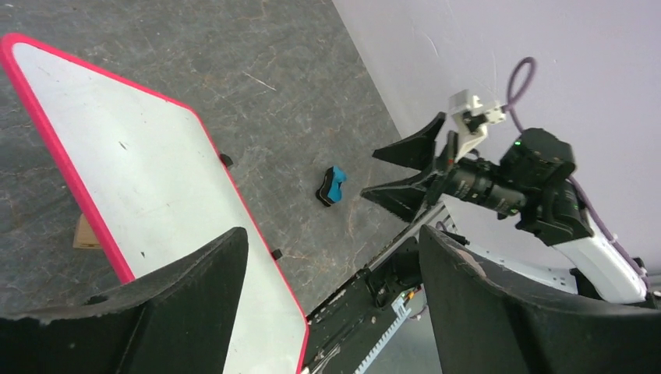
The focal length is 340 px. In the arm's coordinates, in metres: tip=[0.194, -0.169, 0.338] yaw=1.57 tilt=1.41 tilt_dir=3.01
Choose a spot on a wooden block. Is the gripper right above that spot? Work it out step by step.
Wooden block: pixel (86, 241)
Going straight down, the gripper lands at: (144, 311)
Gap right in the image ≈ -0.074 m
Gap up in the image ≈ 0.057 m
Image right, in the arm's axes = (cos(yaw), sin(yaw)) = (cos(1.57), sin(1.57)) = (0.001, 1.000)
Image up, in the arm's axes = (-sin(yaw), cos(yaw)) = (-1.000, 0.001)
Move = gap right × image right + gap up × image up = -0.074 × (0.001, 1.000) + 0.057 × (-1.000, 0.001) = (-0.057, -0.074) m
Goal = tip + move = (0.194, -0.169) + (-0.057, -0.074) = (0.137, -0.243) m
Length of the move = √((-0.057)² + (-0.074)²) = 0.093 m
Lined up (within 0.02 m)? 0.093 ≥ 0.02, so no
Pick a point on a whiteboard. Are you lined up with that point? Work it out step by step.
Whiteboard: pixel (127, 139)
Going straight down, the gripper lands at: (144, 311)
Gap right in the image ≈ -0.075 m
Gap up in the image ≈ 0.111 m
Image right, in the arm's axes = (cos(yaw), sin(yaw)) = (cos(1.57), sin(1.57)) = (0.001, 1.000)
Image up, in the arm's axes = (-sin(yaw), cos(yaw)) = (-1.000, 0.001)
Move = gap right × image right + gap up × image up = -0.075 × (0.001, 1.000) + 0.111 × (-1.000, 0.001) = (-0.111, -0.075) m
Goal = tip + move = (0.194, -0.169) + (-0.111, -0.075) = (0.083, -0.244) m
Length of the move = √((-0.111)² + (-0.075)²) = 0.134 m
Lined up (within 0.02 m)? 0.134 ≥ 0.02, so no
